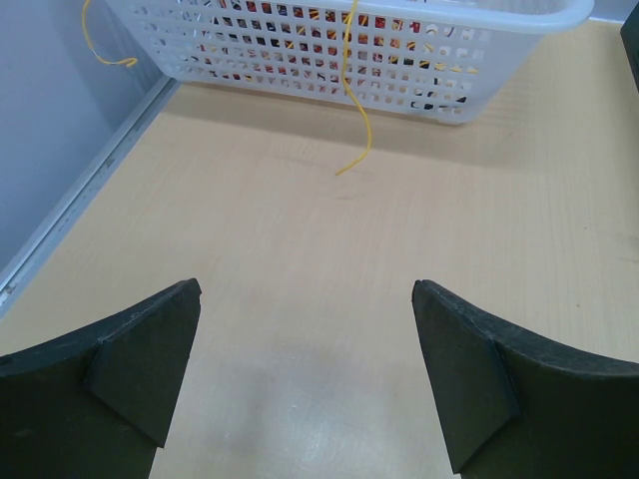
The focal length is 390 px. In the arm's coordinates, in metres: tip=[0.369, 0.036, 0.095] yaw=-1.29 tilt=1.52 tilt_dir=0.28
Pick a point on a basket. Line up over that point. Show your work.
Basket: at (435, 59)
Where the gripper would land: (314, 360)
Error right in the image ≈ 0.079 m
Error up in the image ≈ 0.169 m
Image right, in the arm's axes = (cos(yaw), sin(yaw)) = (cos(-1.29), sin(-1.29)) = (0.277, -0.961)
Image up, in the arm's axes = (-sin(yaw), cos(yaw)) = (0.961, 0.277)
Move = error right × image right + error up × image up = 0.079 × (0.277, -0.961) + 0.169 × (0.961, 0.277) = (0.184, -0.029) m
New position = tip + move = (0.369, 0.036) + (0.184, -0.029) = (0.553, 0.007) m
Distance to move = √(0.184² + (-0.029)²) = 0.186 m
Already lined up (within 0.02 m)? 0.186 ≥ 0.02, so no
